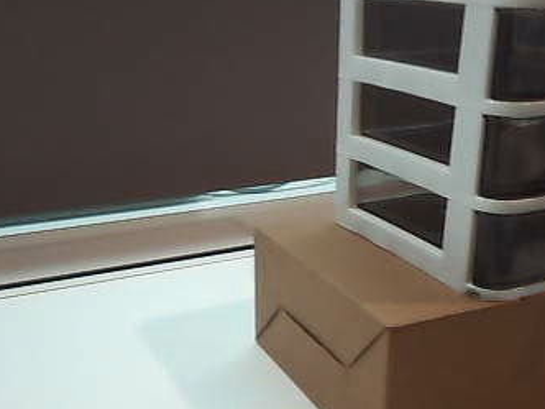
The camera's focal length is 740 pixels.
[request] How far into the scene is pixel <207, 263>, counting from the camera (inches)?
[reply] 27.2 in.
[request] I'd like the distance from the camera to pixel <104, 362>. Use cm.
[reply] 51.7 cm.
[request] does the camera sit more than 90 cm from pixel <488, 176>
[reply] No.
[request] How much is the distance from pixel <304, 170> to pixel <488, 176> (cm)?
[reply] 49.8 cm.
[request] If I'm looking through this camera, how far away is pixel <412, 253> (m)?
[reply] 0.444 m.
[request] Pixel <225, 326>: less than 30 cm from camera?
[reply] No.
